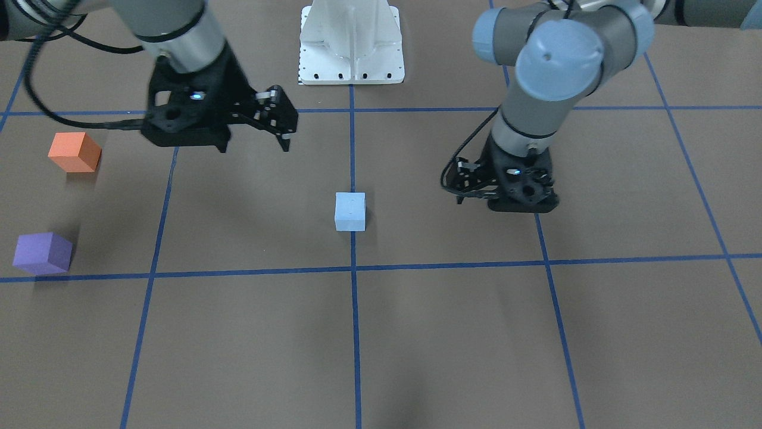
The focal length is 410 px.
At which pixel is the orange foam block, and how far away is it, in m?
(73, 152), 0.841 m
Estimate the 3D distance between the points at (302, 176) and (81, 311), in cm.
49.4
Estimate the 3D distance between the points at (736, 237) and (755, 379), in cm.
30.2
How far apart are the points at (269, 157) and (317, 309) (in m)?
0.36
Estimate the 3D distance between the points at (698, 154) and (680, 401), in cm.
59.2
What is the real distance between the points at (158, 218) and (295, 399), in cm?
46.3
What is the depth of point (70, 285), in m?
0.79
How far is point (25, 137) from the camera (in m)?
0.92
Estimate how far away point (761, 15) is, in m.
0.62
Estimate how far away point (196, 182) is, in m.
0.90
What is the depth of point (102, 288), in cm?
79.2
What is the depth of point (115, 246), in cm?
82.4
